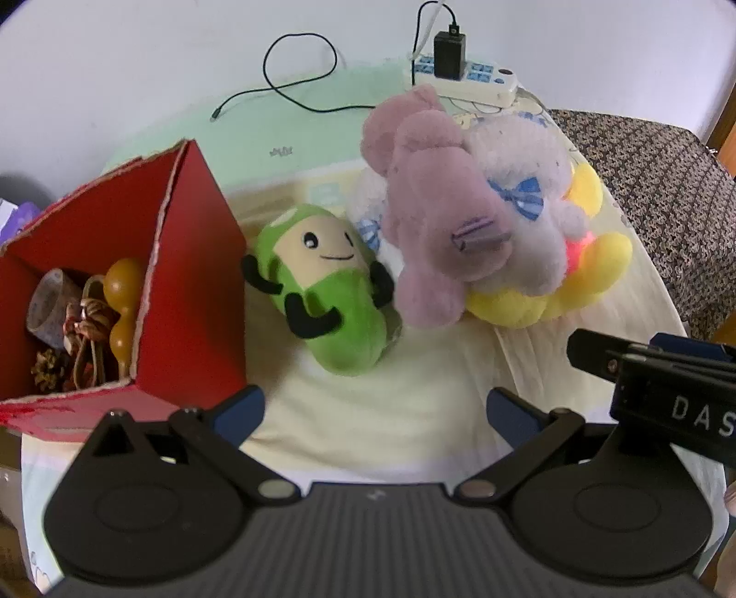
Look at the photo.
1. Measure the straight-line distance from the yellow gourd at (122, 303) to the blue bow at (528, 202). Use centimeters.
33.5
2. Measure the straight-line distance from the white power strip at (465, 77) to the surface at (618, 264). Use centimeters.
36.4
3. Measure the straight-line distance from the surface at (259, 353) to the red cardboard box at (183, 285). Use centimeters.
10.1
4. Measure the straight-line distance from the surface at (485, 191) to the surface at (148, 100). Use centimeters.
65.8
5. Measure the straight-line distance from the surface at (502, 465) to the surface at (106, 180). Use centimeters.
32.7
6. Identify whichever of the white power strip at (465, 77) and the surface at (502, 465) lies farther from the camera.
white power strip at (465, 77)
